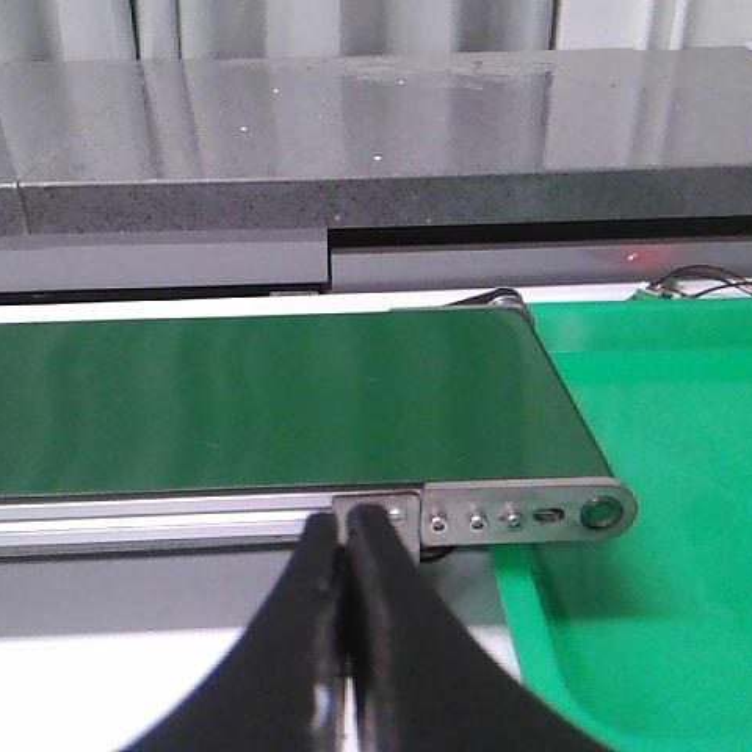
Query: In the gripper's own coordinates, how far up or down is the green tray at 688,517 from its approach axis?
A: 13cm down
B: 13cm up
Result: A
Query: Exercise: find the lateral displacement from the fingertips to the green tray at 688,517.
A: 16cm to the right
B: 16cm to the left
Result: A
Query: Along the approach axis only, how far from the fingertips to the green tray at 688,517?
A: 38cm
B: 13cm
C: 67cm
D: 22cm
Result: D
